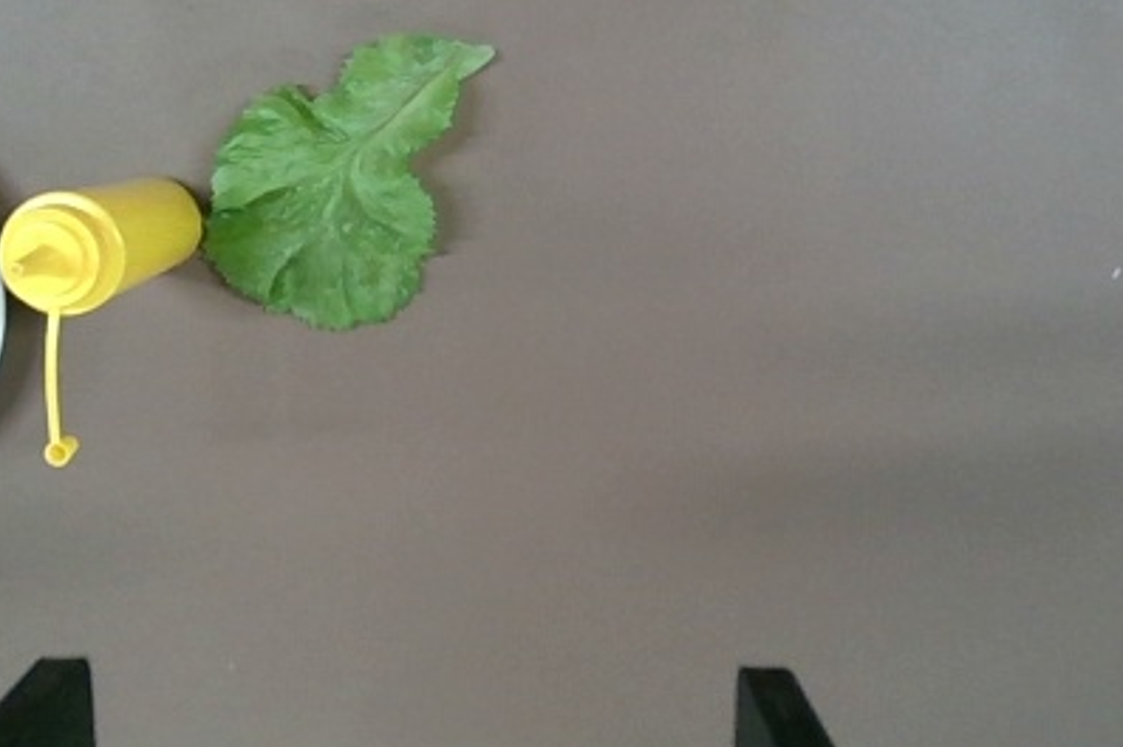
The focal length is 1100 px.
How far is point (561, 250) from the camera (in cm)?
55.7
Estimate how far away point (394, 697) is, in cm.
59.5
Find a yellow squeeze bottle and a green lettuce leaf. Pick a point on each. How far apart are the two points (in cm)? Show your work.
Yellow squeeze bottle: pixel (77, 247), depth ≈ 40.3 cm
Green lettuce leaf: pixel (323, 224), depth ≈ 53.9 cm
Offset across the image ≈ 7.2 cm
Depth offset = 53.9 - 40.3 = 13.6 cm
Straight-line distance = √(offset across the image² + depth offset²) = √(7.2² + 13.6²) = 15.4 cm
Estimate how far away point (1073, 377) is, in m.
0.571
